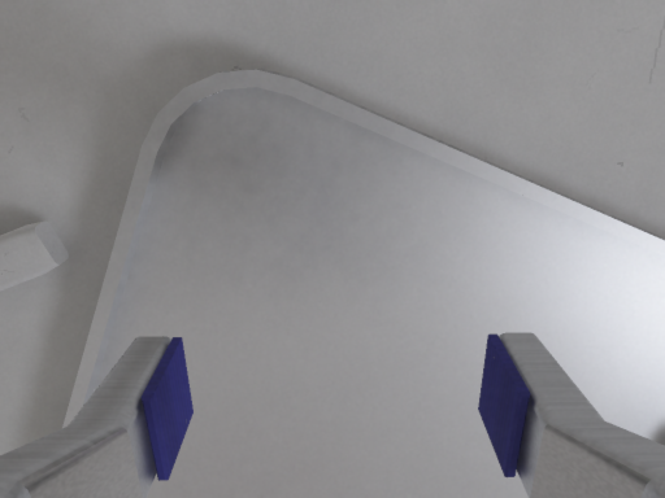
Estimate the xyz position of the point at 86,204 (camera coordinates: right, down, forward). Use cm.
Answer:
(-7.8, -1.4, 15.7)

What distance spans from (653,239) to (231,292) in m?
0.135

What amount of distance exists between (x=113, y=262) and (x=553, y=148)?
14.1cm

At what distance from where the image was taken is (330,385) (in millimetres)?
181

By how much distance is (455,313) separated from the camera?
17.2cm

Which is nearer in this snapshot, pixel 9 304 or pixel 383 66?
pixel 383 66

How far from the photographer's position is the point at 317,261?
16.3 cm

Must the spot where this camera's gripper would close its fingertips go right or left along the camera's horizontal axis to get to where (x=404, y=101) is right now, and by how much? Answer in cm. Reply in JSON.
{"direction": "right", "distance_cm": 2.1}

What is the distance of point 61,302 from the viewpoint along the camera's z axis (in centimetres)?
16.9

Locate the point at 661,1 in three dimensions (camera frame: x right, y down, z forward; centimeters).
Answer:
(9.4, -7.0, 14.1)

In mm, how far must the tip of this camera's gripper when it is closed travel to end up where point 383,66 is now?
89

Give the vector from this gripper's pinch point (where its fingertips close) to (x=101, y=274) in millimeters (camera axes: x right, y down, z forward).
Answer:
(-78, -19, 55)

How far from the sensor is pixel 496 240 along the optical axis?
162mm

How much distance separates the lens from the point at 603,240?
0.164 m

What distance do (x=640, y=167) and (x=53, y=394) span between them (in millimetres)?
219

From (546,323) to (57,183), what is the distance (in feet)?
0.555

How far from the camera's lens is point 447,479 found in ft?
0.655

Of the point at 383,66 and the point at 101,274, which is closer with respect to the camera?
the point at 383,66

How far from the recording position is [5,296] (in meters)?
0.168

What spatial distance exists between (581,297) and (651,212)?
0.118ft

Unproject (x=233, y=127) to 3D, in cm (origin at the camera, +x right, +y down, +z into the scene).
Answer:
(-3.0, -3.6, 14.7)

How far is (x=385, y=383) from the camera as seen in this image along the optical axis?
182 millimetres

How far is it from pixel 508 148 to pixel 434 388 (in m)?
0.090
